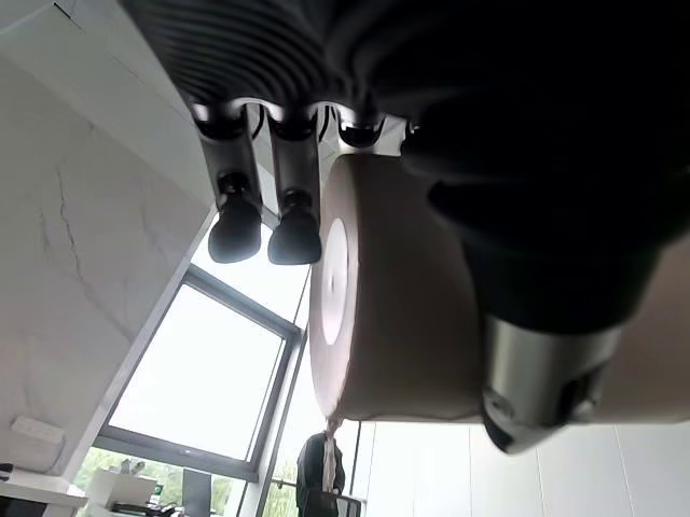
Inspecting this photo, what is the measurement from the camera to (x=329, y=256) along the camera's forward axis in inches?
4.42

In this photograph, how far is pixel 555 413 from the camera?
7.8 cm

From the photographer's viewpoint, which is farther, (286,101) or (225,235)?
(225,235)

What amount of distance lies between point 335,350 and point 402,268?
0.034 metres

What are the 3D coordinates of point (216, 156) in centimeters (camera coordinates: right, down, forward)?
(-4.5, -4.0, 11.2)

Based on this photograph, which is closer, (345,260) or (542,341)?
(542,341)

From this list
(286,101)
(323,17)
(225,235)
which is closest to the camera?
(323,17)

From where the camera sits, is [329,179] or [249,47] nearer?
[249,47]

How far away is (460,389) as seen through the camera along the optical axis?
0.091 meters

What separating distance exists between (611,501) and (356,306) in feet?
5.210

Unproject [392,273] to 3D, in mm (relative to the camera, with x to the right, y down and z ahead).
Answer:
(11, -1, 88)

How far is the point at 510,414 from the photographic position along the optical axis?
0.084 m

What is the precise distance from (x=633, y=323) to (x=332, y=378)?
0.084 metres

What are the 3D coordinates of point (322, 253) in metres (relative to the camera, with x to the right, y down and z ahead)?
(-0.010, -0.008, 0.117)

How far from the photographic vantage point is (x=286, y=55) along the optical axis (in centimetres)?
7.1

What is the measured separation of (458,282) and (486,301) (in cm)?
1.4

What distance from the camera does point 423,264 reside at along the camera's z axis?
87mm

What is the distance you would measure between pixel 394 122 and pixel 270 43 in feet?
0.210

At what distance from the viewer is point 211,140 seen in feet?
0.351

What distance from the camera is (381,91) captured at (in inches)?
2.54

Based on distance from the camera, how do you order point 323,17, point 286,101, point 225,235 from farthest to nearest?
point 225,235, point 286,101, point 323,17

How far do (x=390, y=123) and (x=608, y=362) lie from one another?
104mm

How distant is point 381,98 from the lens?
0.066 m
